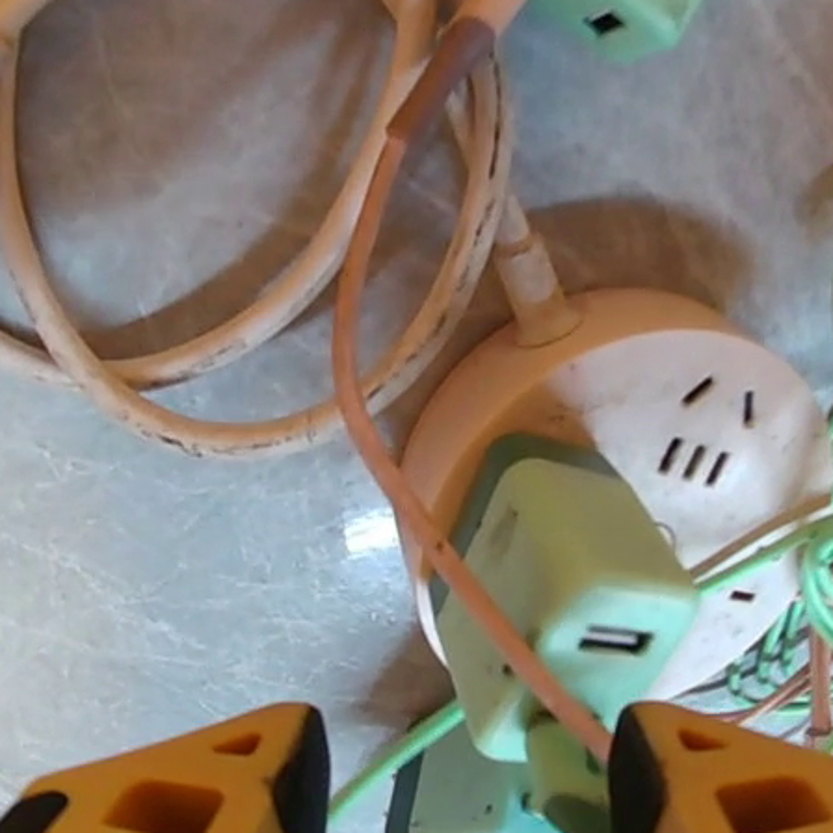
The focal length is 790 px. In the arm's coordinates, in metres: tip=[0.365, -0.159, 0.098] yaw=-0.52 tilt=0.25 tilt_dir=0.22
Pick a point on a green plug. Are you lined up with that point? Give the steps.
Green plug: at (562, 610)
Going straight down, the gripper lands at: (406, 489)
Offset right in the image ≈ 0.014 m
Offset up in the image ≈ 0.007 m (as if seen from straight overhead; perspective puts the point's pixel below the landing spot)
Image right, in the arm's axes = (cos(yaw), sin(yaw)) = (cos(-0.52), sin(-0.52)) = (0.868, -0.497)
Image up, in the arm's axes = (-sin(yaw), cos(yaw)) = (0.497, 0.868)
Move = offset right × image right + offset up × image up = 0.014 × (0.868, -0.497) + 0.007 × (0.497, 0.868) = (0.016, -0.001) m
Goal = tip + move = (0.365, -0.159) + (0.016, -0.001) = (0.381, -0.160) m
Distance to move = √(0.016² + (-0.001)²) = 0.016 m
Lined up (within 0.02 m)? 0.016 < 0.02, so yes
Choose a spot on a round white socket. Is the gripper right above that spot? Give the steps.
Round white socket: at (722, 391)
Going straight down, the gripper lands at: (406, 489)
Offset right in the image ≈ 0.062 m
Offset up in the image ≈ 0.018 m
Image right, in the arm's axes = (cos(yaw), sin(yaw)) = (cos(-0.52), sin(-0.52)) = (0.868, -0.497)
Image up, in the arm's axes = (-sin(yaw), cos(yaw)) = (0.497, 0.868)
Move = offset right × image right + offset up × image up = 0.062 × (0.868, -0.497) + 0.018 × (0.497, 0.868) = (0.063, -0.015) m
Goal = tip + move = (0.365, -0.159) + (0.063, -0.015) = (0.428, -0.174) m
Distance to move = √(0.063² + (-0.015)²) = 0.065 m
Lined up (within 0.02 m)? 0.065 ≥ 0.02, so no
